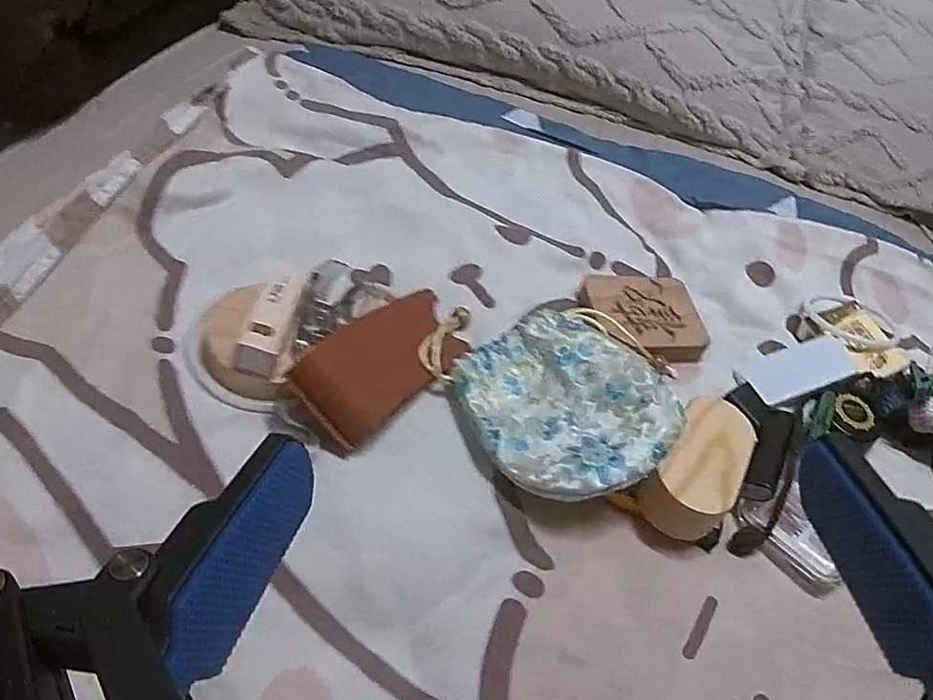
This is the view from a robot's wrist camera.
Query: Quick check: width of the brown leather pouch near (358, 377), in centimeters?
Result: 4.4 cm
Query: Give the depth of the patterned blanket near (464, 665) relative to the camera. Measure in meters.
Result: 0.183 m
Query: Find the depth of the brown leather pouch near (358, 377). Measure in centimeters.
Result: 24.5 cm
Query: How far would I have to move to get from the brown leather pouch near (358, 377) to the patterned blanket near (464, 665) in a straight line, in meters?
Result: 0.130 m
